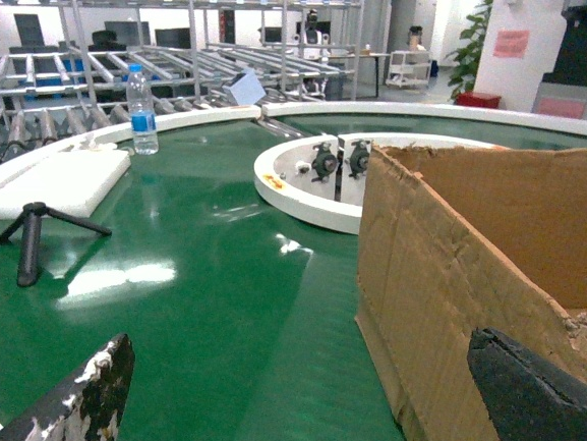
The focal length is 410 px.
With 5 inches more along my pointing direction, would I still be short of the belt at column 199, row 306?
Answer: Yes
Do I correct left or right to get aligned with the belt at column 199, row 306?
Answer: Left
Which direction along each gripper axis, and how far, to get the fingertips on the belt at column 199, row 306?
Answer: Left by 3.8 inches, down by 9.6 inches, forward by 13.1 inches
